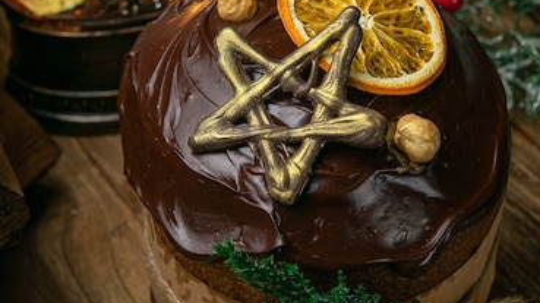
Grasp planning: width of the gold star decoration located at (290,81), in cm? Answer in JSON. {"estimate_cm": 6.4}
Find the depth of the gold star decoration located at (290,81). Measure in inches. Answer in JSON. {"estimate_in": 23.1}
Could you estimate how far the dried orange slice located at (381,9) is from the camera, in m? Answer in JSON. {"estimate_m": 0.615}
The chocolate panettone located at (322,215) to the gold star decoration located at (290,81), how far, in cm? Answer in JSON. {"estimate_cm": 4.6}
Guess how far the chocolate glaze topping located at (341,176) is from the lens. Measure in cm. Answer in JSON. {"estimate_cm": 58.1}
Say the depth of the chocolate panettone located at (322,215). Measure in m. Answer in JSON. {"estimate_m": 0.580}
